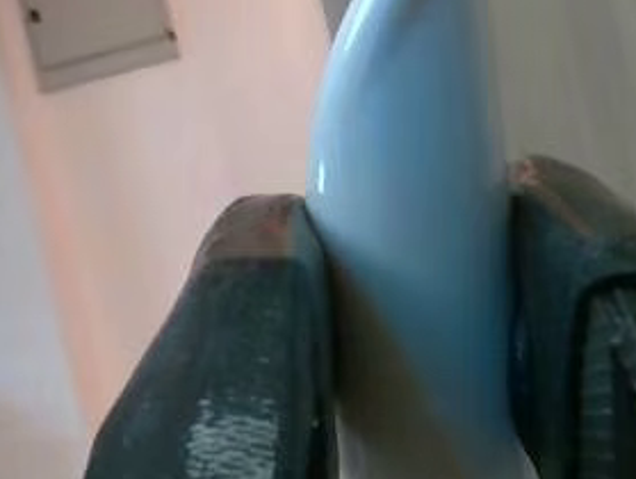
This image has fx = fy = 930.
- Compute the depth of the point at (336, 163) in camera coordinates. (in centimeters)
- 8.3 centimeters.
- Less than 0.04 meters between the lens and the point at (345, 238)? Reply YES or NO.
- NO
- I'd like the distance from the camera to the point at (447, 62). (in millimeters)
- I'd say 80 millimeters.
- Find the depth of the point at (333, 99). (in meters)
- Approximately 0.080 meters.
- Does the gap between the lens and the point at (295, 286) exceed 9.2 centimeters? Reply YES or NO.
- NO
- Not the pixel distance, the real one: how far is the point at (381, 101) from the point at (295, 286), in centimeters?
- Around 1.9 centimeters.
